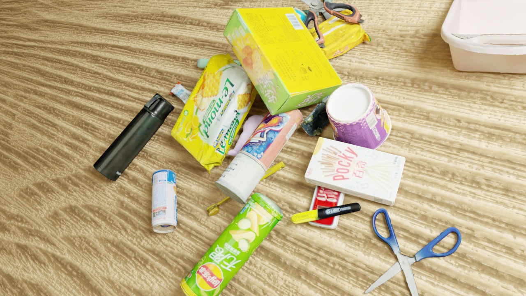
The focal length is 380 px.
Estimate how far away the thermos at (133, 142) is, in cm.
95.6
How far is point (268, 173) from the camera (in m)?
0.766
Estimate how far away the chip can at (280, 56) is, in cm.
87.1
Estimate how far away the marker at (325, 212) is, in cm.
65.3
